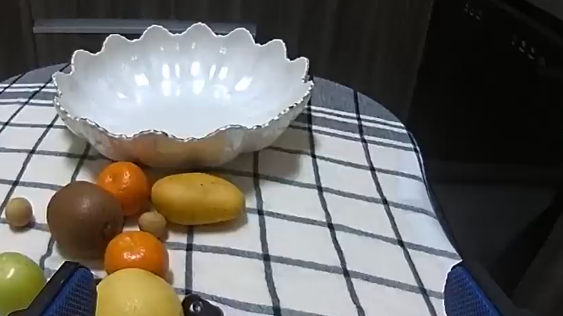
Is the lemon at pixel (139, 314) most distant from the left or right edge of the photo?
=> Right
To set a block down between the mango at pixel (188, 199) and the kiwi at pixel (82, 214) in the image, which side of the kiwi at pixel (82, 214) should it go on, left or right?
=> Right
Using top-left origin pixel coordinates, which of the kiwi at pixel (82, 214) or the lemon at pixel (139, 314) has the maximum vertical coordinate?
=> The lemon
With the gripper at the image centre, which of its sides is more likely to bump the mango at pixel (188, 199), right or left?
=> Left
